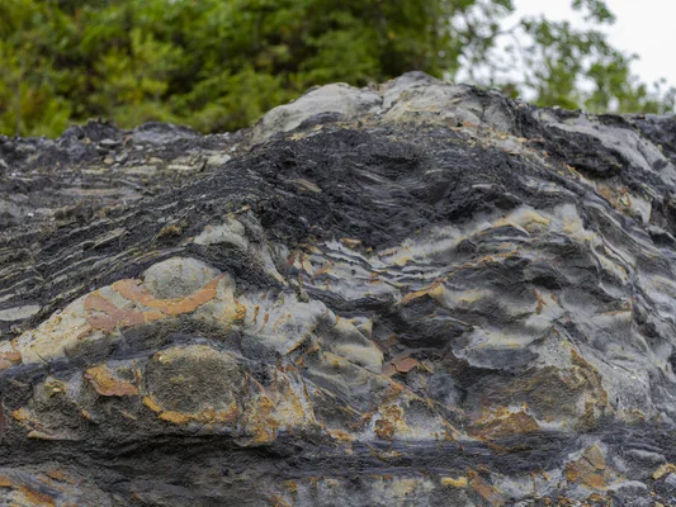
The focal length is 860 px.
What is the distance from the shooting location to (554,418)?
3851 millimetres

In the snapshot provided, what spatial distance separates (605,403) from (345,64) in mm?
7971

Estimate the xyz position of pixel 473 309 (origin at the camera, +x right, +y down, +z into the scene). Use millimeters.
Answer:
(646, 269, 4104)

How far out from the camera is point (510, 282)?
4.17m

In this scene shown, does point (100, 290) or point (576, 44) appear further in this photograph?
point (576, 44)

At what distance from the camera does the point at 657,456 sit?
12.8 ft

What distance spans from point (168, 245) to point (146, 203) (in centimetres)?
72

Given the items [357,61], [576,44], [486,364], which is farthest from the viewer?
[576,44]

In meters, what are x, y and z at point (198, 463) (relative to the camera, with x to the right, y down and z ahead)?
(-0.55, 0.83, 3.41)

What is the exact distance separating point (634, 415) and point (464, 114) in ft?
6.98

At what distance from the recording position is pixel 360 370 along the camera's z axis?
3.83 metres

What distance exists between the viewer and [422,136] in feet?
16.1

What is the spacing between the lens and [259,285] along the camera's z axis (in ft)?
12.6

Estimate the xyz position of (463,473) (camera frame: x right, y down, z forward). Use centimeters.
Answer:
(53, 93, 362)

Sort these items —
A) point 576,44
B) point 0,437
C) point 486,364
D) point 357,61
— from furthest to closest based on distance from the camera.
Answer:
point 576,44, point 357,61, point 486,364, point 0,437

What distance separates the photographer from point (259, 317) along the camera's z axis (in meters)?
3.73

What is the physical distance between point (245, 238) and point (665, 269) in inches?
97.6

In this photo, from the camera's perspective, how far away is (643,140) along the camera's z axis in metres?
5.90

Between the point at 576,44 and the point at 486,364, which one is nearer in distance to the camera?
the point at 486,364

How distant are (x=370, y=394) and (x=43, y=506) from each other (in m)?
1.40

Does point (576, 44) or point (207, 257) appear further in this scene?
point (576, 44)

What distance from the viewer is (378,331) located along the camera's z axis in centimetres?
404

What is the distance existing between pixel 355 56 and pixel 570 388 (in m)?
7.97
